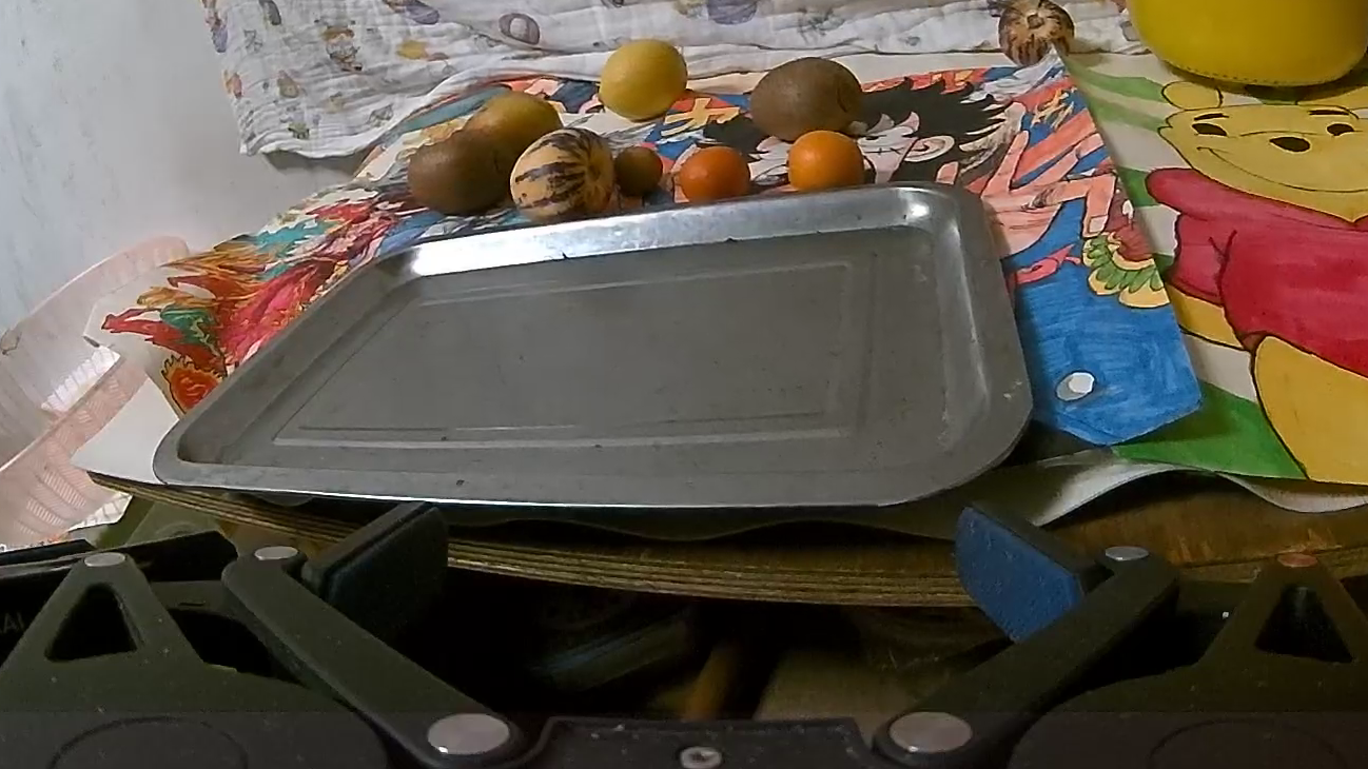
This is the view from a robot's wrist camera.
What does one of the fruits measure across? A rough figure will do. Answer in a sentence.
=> A gripper closing on one of the fruits needs an opening of about 6cm.
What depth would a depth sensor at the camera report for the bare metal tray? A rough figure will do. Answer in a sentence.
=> The bare metal tray appears at a camera distance of 33cm.
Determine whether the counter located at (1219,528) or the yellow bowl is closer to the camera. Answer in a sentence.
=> In this photo, of the counter and the yellow bowl, the one closer to the camera is the counter.
